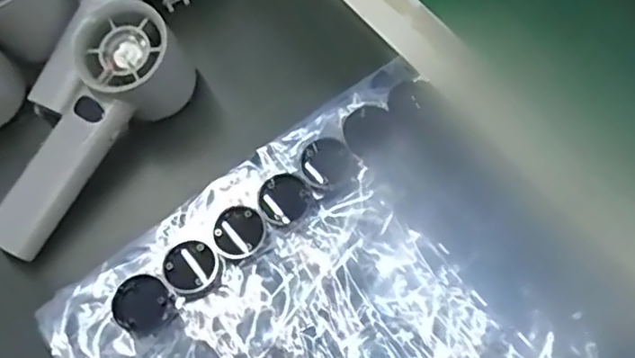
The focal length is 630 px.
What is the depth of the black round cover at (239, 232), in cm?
34.6
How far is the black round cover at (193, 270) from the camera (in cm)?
33.9
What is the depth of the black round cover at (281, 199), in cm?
34.9
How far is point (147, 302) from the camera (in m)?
0.328
